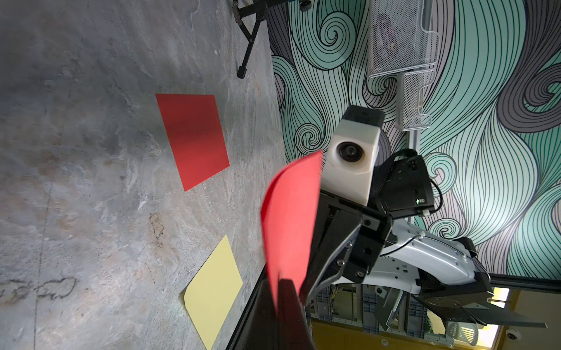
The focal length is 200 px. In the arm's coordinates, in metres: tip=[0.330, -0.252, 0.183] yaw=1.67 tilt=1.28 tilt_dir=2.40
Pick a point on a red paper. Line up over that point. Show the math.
Red paper: at (190, 112)
Spot straight below the gripper: (71, 264)
Gap right in the picture ≈ 0.101 m
Gap up in the picture ≈ 0.183 m
Picture right, in the arm's axes = (cos(yaw), sin(yaw)) = (cos(1.67), sin(1.67)) = (-0.099, 0.995)
Picture up, in the arm's axes = (-sin(yaw), cos(yaw)) = (-0.995, -0.099)
Move = gap right * picture right + gap up * picture up = 0.101 * (-0.099, 0.995) + 0.183 * (-0.995, -0.099) = (-0.192, 0.082) m
New position = tip + move = (0.330, -0.252) + (-0.192, 0.082) = (0.138, -0.170) m
Length of the move = sqrt((-0.192)^2 + 0.082^2) = 0.209 m
Lined up to begin with (within 0.02 m)? 0.209 >= 0.02, so no
